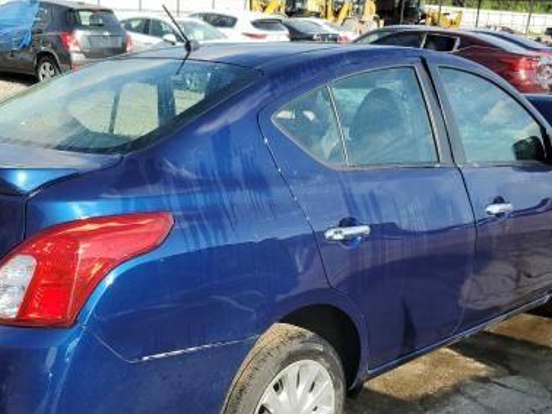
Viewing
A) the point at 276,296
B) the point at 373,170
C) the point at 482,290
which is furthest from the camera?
the point at 482,290

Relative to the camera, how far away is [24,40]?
49.9ft

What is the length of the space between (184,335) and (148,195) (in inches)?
16.9

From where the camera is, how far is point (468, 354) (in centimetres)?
430

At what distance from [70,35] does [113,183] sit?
13190 millimetres

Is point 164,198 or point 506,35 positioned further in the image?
point 506,35

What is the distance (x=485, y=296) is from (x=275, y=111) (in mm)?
1533

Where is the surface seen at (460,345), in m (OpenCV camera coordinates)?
(1.02, 0.77, 4.41)

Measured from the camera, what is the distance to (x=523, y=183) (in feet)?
12.6

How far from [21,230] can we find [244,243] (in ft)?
2.27

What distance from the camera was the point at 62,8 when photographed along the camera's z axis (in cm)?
1496

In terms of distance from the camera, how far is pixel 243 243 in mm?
2430

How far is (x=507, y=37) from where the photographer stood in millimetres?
15806

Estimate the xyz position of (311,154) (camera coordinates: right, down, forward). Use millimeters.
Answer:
(125, -185, 2809)

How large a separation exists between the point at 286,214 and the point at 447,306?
1.16 metres

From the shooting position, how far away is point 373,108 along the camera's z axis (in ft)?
10.5

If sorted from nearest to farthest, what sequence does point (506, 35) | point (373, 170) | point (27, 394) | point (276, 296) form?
point (27, 394)
point (276, 296)
point (373, 170)
point (506, 35)

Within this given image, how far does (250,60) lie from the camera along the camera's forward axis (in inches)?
118

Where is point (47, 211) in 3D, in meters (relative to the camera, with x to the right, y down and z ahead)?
(-0.62, 0.01, 2.09)

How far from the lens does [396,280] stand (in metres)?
3.06

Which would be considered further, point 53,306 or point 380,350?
point 380,350

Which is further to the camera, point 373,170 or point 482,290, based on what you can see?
point 482,290

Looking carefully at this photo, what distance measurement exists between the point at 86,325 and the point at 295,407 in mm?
983
